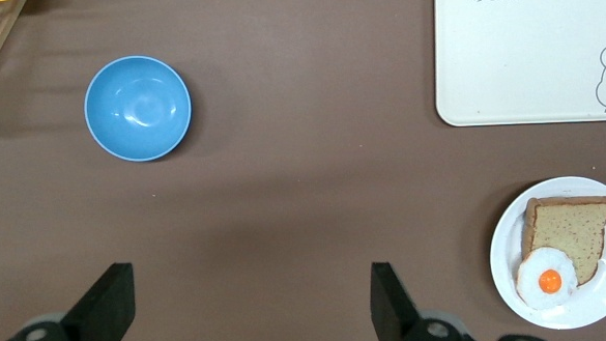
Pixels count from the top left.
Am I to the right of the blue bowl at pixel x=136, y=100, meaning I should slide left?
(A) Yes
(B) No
(A)

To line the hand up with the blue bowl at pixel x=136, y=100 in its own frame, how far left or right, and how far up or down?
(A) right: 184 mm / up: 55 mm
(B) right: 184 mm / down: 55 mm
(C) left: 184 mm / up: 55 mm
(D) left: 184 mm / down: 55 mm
(C)

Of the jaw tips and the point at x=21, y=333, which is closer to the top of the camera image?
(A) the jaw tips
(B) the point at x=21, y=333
(A)

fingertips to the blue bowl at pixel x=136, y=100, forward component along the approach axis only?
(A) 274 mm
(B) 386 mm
(B)

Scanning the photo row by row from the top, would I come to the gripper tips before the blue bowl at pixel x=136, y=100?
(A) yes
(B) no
(B)

